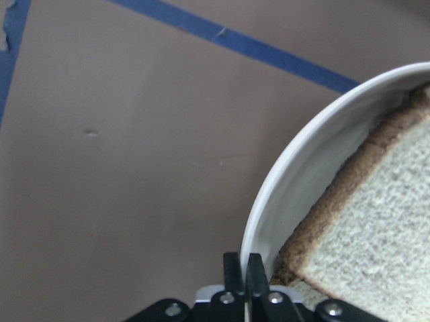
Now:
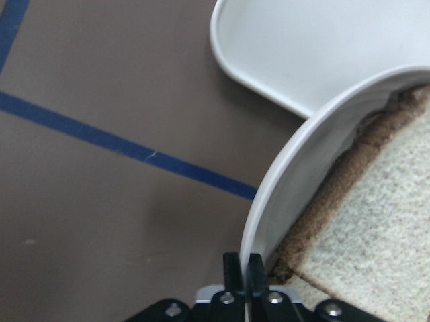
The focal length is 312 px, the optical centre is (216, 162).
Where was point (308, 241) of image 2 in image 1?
moved
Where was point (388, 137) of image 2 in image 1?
moved
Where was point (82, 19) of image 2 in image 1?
out of view
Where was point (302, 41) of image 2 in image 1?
out of view
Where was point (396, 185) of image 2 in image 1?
moved
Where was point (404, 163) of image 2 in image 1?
moved
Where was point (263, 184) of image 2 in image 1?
moved
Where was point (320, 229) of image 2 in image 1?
moved
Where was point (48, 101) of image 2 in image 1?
out of view
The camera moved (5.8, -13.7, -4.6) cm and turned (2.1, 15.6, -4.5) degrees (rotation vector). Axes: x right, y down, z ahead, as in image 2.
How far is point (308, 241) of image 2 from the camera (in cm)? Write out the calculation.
Same point in image 1: it moved, so can't triangulate
Estimated depth ≈ 15.8 cm
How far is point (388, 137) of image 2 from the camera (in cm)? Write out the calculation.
Same point in image 1: it moved, so can't triangulate
Estimated depth ≈ 15.7 cm
